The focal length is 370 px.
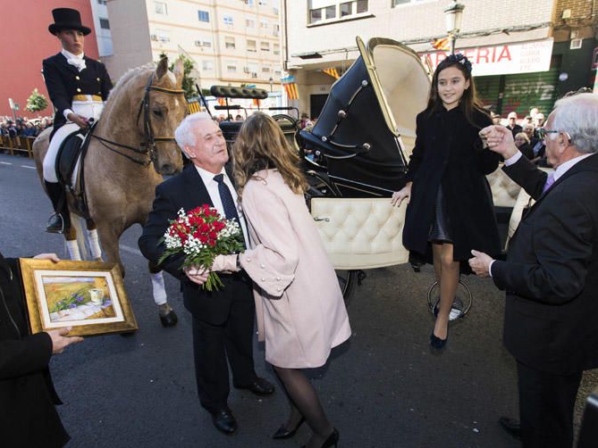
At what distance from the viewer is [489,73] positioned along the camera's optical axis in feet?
47.2

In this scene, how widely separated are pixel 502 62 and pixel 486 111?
44.3 ft

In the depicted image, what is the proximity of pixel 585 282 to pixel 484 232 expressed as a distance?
1.47 m

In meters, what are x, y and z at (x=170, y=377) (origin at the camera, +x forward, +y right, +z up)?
(3.24, -1.15, -1.36)

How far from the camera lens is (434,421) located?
2.74 m

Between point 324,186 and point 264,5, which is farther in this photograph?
point 264,5

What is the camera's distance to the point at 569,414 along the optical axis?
1934 mm

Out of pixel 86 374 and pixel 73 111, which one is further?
pixel 73 111

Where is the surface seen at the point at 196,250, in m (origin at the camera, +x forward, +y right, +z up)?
(2.00, -0.57, -0.14)

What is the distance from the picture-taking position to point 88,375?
3.30 meters

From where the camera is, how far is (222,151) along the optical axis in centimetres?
240

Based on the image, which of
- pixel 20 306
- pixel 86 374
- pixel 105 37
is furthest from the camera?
pixel 105 37

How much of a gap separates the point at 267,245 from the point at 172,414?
1788 mm

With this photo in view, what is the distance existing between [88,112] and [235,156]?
12.5 feet

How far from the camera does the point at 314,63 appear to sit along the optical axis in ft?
65.4

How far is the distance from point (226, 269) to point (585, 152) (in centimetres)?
189

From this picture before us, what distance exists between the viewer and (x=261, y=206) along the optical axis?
78.6 inches

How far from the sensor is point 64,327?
1625 mm

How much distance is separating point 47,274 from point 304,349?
4.63 ft

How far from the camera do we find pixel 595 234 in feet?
5.46

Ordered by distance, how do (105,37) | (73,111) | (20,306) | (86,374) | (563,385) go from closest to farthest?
1. (20,306)
2. (563,385)
3. (86,374)
4. (73,111)
5. (105,37)

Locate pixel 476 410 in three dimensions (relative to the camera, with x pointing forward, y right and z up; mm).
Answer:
(2844, 1337, -1405)

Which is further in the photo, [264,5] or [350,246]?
[264,5]
